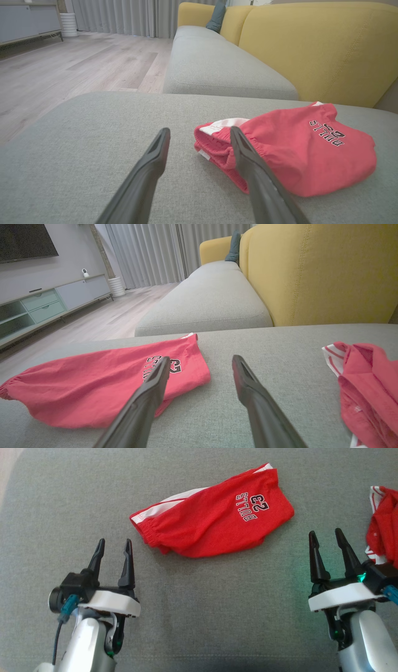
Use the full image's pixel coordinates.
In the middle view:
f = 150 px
lens-to-garment seen at (99, 382) distance (centimeters): 23
camera-to-low cabinet seen at (47, 305) distance (centimeters): 183
sensor-to-point (165, 264) distance (centimeters): 346
viewer distance to point (139, 376) (centimeters): 24
point (202, 254) depth (centimeters): 252
